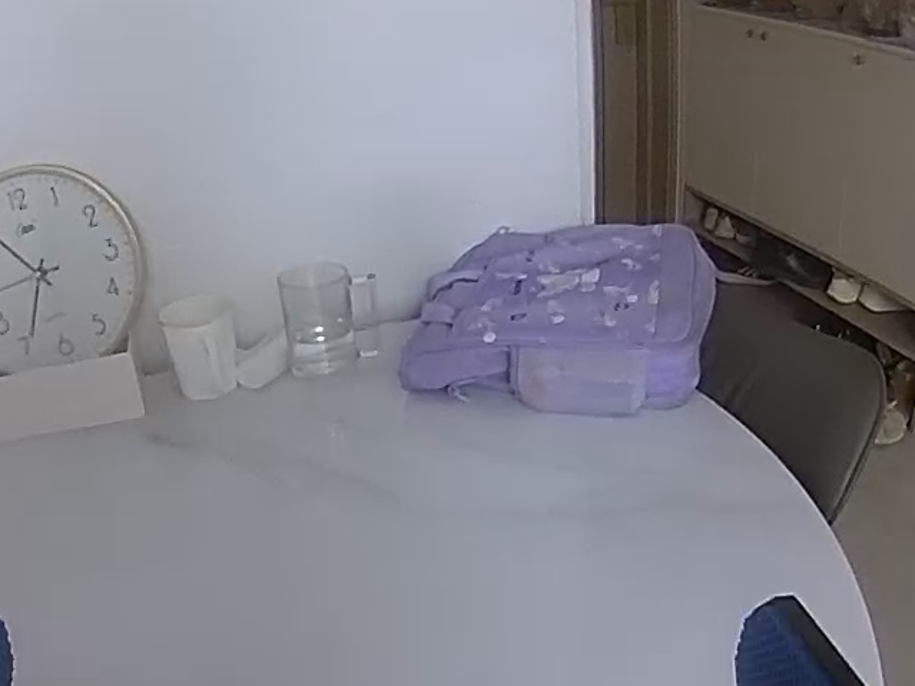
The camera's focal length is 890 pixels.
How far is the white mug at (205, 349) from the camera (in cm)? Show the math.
True size ≈ 12.4 cm
Edge pixels: (189, 296), (219, 396)
Size in the image = sqrt((219 - 189)^2 + (396 - 296)^2) = 104 px
Depth = focal length * true size / size in the image = 890 * 12.4 / 104 = 106.1 cm
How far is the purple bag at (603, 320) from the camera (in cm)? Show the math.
True size ≈ 32.7 cm
Edge pixels: (420, 320), (708, 320)
Size in the image = 708 - 420 = 288 px
Depth = focal length * true size / size in the image = 890 * 32.7 / 288 = 101.1 cm
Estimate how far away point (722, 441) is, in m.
0.857
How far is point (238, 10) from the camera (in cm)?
95.9
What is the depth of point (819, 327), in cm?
240.9
